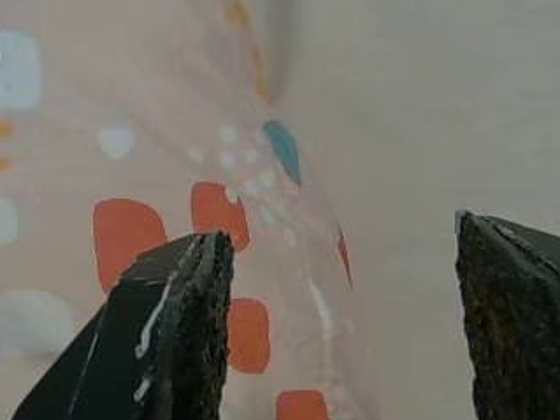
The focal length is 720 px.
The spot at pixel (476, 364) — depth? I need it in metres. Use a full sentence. Looking through the camera, the spot at pixel (476, 364) is about 0.106 metres away.
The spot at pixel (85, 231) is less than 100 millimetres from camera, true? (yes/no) No.
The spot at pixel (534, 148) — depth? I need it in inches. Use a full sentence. The depth of the spot at pixel (534, 148) is 15.2 inches.
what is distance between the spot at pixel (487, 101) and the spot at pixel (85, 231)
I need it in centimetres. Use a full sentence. Between the spot at pixel (487, 101) and the spot at pixel (85, 231), the distance is 27.0 centimetres.
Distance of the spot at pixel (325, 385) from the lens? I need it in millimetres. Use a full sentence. The depth of the spot at pixel (325, 385) is 228 millimetres.
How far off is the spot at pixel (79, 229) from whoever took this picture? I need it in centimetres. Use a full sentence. From the lens, the spot at pixel (79, 229) is about 21.3 centimetres away.
